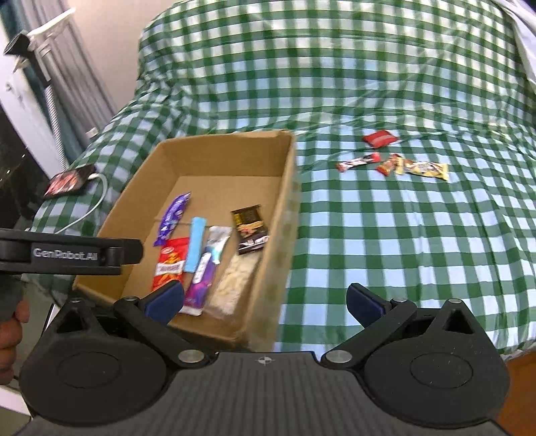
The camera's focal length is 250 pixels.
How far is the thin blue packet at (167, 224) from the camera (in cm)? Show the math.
Real size ≈ 11.7 cm
Edge pixels: (154, 246), (187, 192)
Size in the image = √((187 − 154)² + (246 − 192)²) = 63 px
Depth = focal length × real size / size in the image = 250 × 11.7 / 63 = 46.4 cm
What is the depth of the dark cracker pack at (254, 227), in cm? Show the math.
Real size ≈ 4.2 cm
Edge pixels: (238, 232), (265, 225)
Size in the image = √((265 − 238)² + (232 − 225)²) = 28 px
Depth = focal length × real size / size in the image = 250 × 4.2 / 28 = 37.5 cm
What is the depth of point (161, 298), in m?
0.104
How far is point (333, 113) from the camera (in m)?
0.597
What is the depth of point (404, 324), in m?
0.071
